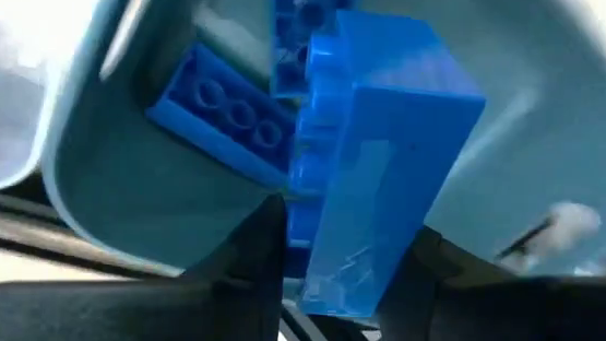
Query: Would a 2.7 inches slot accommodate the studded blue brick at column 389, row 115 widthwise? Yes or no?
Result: yes
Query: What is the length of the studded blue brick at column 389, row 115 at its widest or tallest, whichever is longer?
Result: about 3 inches
